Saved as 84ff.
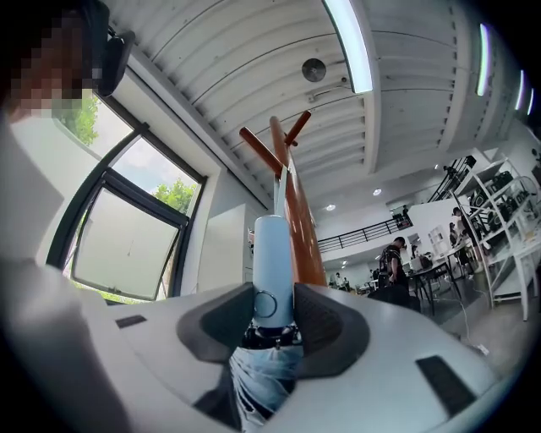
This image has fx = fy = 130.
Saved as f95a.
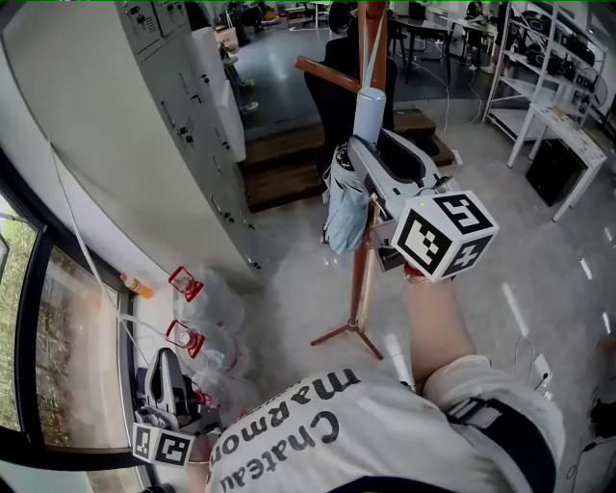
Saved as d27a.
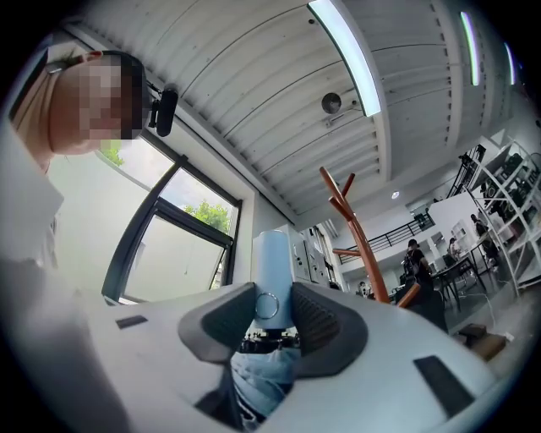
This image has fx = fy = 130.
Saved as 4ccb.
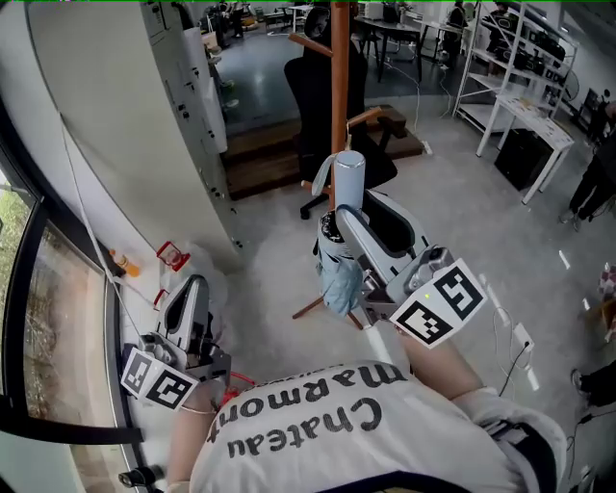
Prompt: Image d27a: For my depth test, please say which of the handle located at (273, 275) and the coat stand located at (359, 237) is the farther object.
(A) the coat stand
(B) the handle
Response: A

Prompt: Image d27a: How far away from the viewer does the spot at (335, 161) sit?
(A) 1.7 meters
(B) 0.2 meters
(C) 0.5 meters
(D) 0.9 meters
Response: A

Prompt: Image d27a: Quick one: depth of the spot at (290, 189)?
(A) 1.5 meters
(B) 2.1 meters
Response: B

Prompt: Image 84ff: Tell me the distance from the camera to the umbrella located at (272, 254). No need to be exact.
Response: 0.1 meters.

